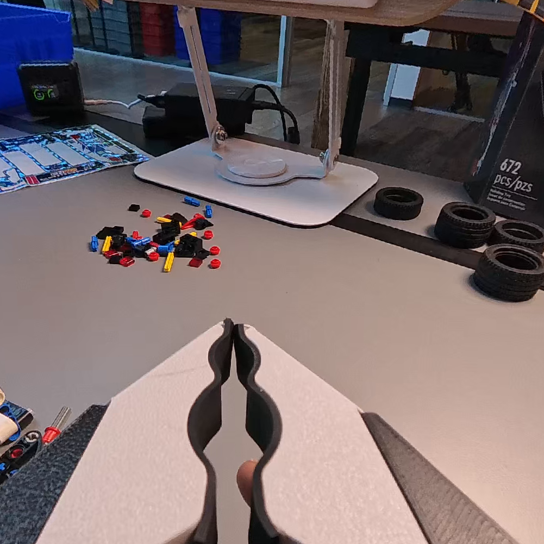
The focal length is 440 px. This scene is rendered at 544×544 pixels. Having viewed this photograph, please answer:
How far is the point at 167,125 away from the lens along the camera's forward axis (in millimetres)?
594

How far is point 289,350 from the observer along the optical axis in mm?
260

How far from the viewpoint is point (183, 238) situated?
0.358 meters

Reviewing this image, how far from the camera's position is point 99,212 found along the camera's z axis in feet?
1.333

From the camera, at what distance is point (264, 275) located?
0.332 meters

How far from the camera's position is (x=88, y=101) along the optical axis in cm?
67.6

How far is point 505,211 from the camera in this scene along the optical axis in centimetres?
44.3

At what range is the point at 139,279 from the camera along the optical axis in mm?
317

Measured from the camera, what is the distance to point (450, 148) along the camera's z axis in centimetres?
304.0

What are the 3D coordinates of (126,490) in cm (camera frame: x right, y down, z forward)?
(-2.5, 3.8, 6.7)
